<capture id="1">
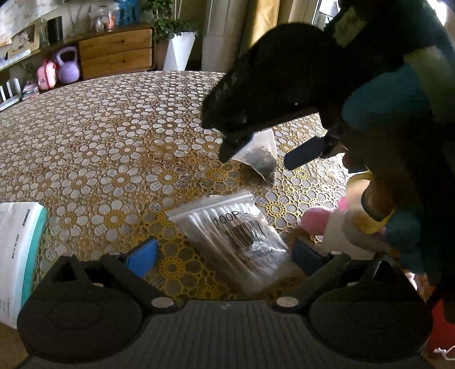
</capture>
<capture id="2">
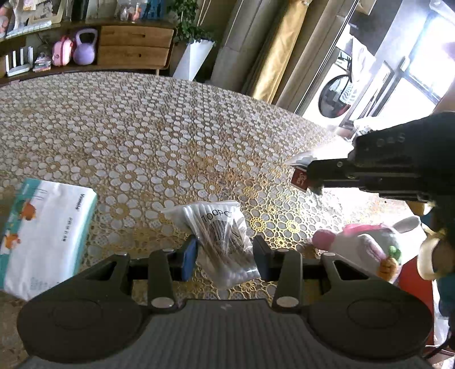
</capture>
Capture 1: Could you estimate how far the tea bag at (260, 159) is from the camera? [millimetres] 203
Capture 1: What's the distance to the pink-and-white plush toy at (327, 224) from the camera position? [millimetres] 151
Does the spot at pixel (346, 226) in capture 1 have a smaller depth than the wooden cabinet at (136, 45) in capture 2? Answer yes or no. yes
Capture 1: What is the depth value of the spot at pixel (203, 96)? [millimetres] 323
